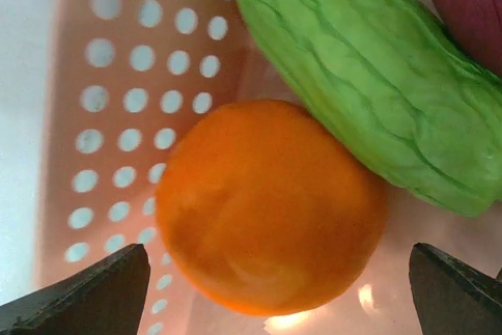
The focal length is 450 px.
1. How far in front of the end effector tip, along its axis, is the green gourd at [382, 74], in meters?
0.015 meters
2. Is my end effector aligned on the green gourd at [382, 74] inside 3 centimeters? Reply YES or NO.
NO
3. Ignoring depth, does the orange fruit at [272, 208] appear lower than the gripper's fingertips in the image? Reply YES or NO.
NO
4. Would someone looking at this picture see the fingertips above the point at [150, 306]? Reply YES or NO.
YES
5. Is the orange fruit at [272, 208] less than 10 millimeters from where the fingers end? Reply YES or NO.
NO
